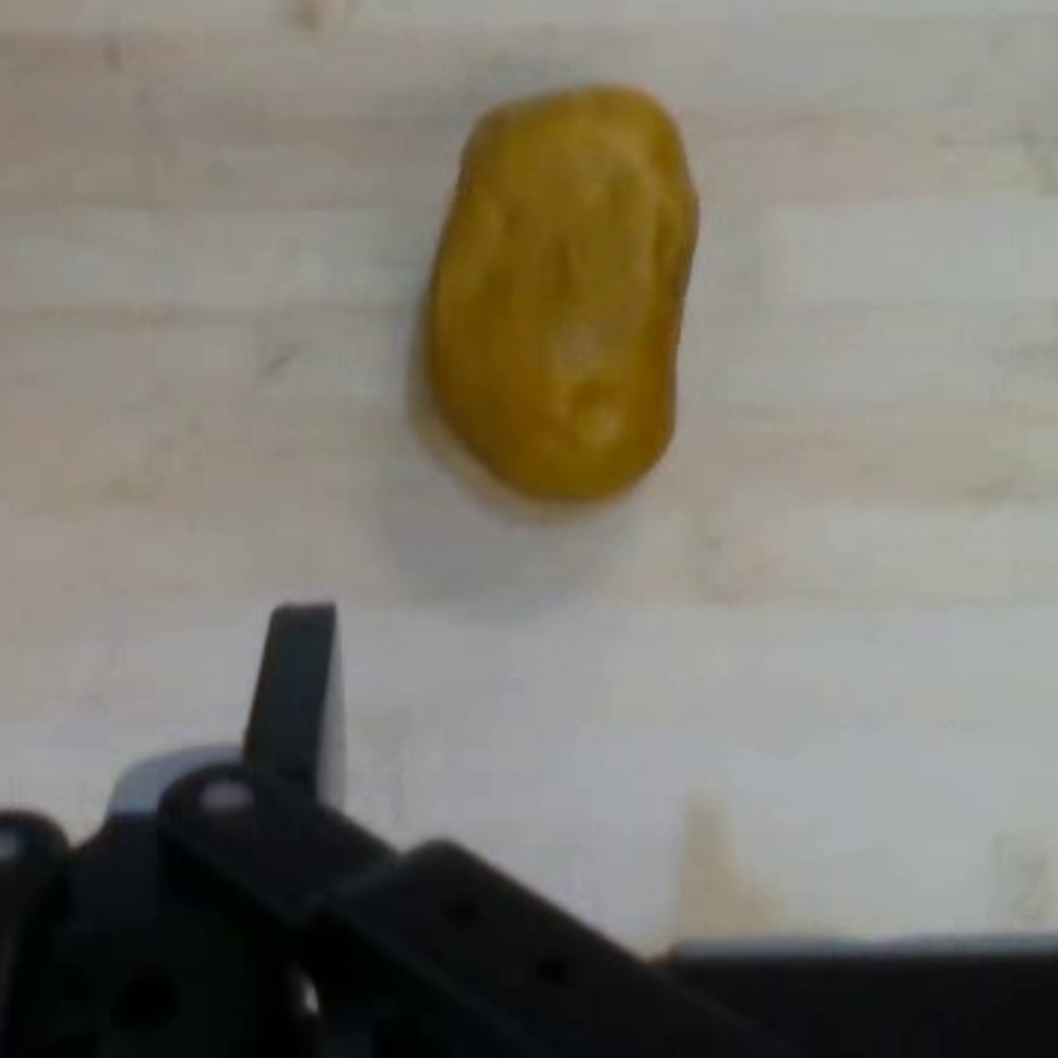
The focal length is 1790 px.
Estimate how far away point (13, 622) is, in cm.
42.3
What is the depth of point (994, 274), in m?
0.43
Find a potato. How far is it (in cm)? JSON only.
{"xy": [566, 295], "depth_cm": 38.0}
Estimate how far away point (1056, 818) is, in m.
0.39
